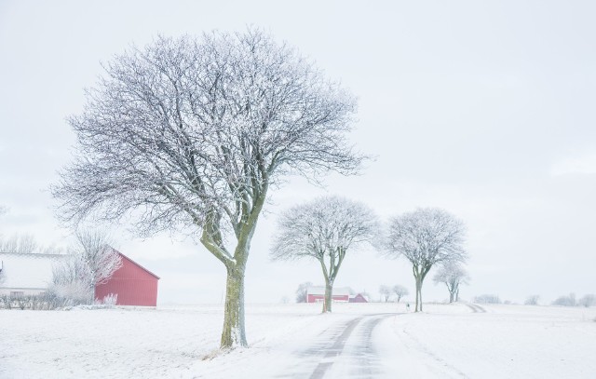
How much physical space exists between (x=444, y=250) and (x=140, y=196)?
47.4 m

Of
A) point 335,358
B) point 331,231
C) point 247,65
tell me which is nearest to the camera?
point 335,358

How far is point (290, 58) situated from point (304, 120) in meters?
2.37

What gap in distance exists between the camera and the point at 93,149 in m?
16.4

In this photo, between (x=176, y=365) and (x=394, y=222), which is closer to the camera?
(x=176, y=365)

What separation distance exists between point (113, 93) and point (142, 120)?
71.6 inches

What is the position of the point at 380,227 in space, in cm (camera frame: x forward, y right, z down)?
(5369, 910, 422)

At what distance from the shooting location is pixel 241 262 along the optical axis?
1711cm

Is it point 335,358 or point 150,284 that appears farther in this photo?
point 150,284

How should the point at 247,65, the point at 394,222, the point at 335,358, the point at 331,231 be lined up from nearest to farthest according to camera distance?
the point at 335,358
the point at 247,65
the point at 331,231
the point at 394,222

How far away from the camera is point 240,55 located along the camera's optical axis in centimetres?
1692

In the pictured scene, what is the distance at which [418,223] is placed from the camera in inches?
2286

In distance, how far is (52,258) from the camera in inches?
2584

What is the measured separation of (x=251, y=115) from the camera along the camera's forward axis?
1631 centimetres

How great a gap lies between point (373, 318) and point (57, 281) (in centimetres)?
3682

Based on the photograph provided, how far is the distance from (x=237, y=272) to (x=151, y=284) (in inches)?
1948

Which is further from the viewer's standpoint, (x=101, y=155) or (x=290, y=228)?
(x=290, y=228)

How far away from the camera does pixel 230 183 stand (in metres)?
16.8

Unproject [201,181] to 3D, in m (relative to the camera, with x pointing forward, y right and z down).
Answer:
(16.88, -3.34, -0.29)

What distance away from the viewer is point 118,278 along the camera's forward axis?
6069 cm

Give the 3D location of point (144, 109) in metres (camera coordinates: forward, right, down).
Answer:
(15.81, -4.98, -2.60)

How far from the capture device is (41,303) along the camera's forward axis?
46.5 meters

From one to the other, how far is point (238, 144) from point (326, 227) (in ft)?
111
